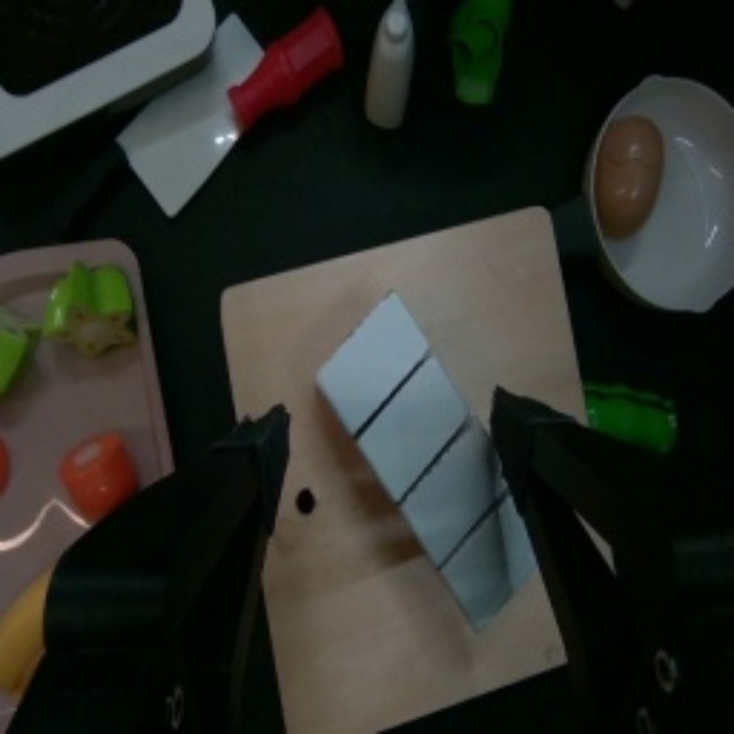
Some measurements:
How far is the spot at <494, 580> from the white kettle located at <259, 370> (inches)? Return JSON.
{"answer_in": null}
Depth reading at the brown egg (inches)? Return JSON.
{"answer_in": 11.8}
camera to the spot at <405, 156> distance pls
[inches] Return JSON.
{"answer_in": 12.7}
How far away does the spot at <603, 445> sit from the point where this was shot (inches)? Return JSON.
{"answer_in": 4.0}
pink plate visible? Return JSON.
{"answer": true}
